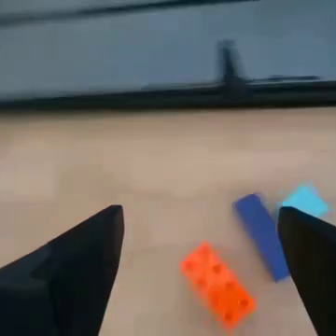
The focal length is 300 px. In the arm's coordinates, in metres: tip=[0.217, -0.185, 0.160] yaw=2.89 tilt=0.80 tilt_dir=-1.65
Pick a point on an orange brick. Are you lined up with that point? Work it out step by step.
Orange brick: at (219, 284)
Spot straight below the gripper: (222, 265)
Offset right in the image ~ -0.003 m
Offset up in the image ~ -0.015 m
Image right, in the arm's axes = (cos(yaw), sin(yaw)) = (cos(2.89), sin(2.89)) = (-0.969, 0.249)
Image up, in the arm's axes = (-sin(yaw), cos(yaw)) = (-0.249, -0.969)
Move = offset right * image right + offset up * image up = -0.003 * (-0.969, 0.249) + (-0.015) * (-0.249, -0.969) = (0.007, 0.014) m
Goal = tip + move = (0.217, -0.185) + (0.007, 0.014) = (0.224, -0.171) m
Distance to move = sqrt(0.007**2 + 0.014**2) = 0.016 m
Lined up (within 0.02 m)? 0.016 < 0.02, so yes
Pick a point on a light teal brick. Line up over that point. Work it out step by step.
Light teal brick: at (304, 200)
Spot straight below the gripper: (222, 265)
Offset right in the image ~ 0.074 m
Offset up in the image ~ 0.053 m
Image right, in the arm's axes = (cos(yaw), sin(yaw)) = (cos(2.89), sin(2.89)) = (-0.969, 0.249)
Image up, in the arm's axes = (-sin(yaw), cos(yaw)) = (-0.249, -0.969)
Move = offset right * image right + offset up * image up = 0.074 * (-0.969, 0.249) + 0.053 * (-0.249, -0.969) = (-0.085, -0.033) m
Goal = tip + move = (0.217, -0.185) + (-0.085, -0.033) = (0.132, -0.218) m
Distance to move = sqrt((-0.085)**2 + (-0.033)**2) = 0.091 m
Lined up to begin with (within 0.02 m)? 0.091 >= 0.02, so no
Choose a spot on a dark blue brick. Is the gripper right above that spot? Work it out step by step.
Dark blue brick: at (262, 235)
Spot straight below the gripper: (222, 265)
Offset right in the image ~ 0.034 m
Offset up in the image ~ 0.023 m
Image right, in the arm's axes = (cos(yaw), sin(yaw)) = (cos(2.89), sin(2.89)) = (-0.969, 0.249)
Image up, in the arm's axes = (-sin(yaw), cos(yaw)) = (-0.249, -0.969)
Move = offset right * image right + offset up * image up = 0.034 * (-0.969, 0.249) + 0.023 * (-0.249, -0.969) = (-0.039, -0.014) m
Goal = tip + move = (0.217, -0.185) + (-0.039, -0.014) = (0.178, -0.199) m
Distance to move = sqrt((-0.039)**2 + (-0.014)**2) = 0.041 m
Lined up (within 0.02 m)? 0.041 >= 0.02, so no
